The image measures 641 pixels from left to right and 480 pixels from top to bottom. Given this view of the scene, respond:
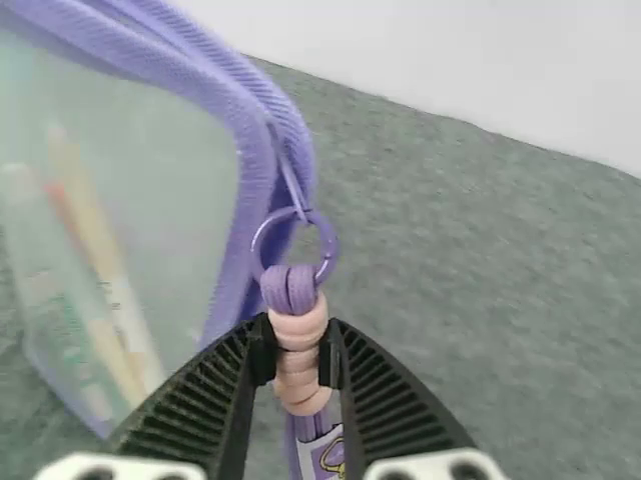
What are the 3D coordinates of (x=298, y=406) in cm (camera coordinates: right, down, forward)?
(-0.9, 4.9, 13.5)

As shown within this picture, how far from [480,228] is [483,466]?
1.193 feet

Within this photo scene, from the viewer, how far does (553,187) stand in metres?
0.487

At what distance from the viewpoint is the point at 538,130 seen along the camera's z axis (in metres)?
0.526

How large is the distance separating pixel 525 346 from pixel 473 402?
0.232ft

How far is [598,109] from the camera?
495 millimetres

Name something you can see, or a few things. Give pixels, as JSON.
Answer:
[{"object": "pouch", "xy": [131, 230]}]

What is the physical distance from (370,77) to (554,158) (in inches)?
9.18

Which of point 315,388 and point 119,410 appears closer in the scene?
point 315,388

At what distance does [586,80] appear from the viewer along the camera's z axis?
47.6 cm

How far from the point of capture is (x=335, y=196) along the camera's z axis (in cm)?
40.4

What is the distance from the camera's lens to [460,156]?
487mm

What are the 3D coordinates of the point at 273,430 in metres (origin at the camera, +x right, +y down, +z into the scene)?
(-0.033, 0.111, 0.264)

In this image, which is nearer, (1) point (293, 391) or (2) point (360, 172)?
(1) point (293, 391)

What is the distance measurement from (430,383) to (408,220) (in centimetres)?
15.2

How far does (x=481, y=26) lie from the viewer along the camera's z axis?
18.15 inches

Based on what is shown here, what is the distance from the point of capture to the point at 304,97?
0.497 metres
